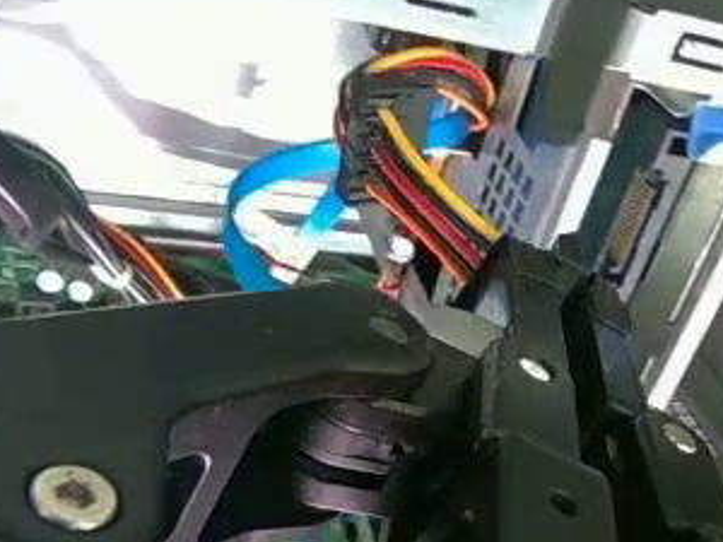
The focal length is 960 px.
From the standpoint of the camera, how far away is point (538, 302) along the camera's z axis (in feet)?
0.45

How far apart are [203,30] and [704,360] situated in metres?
0.19

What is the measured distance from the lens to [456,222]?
0.16 meters

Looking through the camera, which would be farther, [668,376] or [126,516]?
[668,376]

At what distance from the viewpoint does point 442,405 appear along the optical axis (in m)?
0.11

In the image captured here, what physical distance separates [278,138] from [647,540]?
10.00 inches

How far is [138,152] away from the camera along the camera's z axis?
33.2cm

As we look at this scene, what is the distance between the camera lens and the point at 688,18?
0.15 meters

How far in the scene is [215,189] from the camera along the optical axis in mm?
344

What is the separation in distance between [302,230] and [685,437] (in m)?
0.17

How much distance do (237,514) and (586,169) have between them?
117mm

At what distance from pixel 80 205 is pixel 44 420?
0.612 feet

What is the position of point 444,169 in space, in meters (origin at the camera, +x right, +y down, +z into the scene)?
(0.023, -0.028, 0.268)

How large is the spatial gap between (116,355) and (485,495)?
0.04 metres

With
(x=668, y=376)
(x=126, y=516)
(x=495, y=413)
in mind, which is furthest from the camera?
(x=668, y=376)

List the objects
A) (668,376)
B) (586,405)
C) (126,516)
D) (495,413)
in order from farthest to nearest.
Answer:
1. (668,376)
2. (586,405)
3. (495,413)
4. (126,516)

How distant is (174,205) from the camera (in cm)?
34.4

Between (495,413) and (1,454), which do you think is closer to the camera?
(1,454)

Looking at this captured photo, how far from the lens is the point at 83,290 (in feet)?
1.08

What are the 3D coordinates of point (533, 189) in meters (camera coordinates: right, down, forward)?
(0.039, -0.018, 0.216)

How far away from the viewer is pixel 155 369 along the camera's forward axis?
8.9cm

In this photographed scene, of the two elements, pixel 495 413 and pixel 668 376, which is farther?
pixel 668 376

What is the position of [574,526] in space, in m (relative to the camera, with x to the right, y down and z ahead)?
(0.020, 0.024, 0.085)
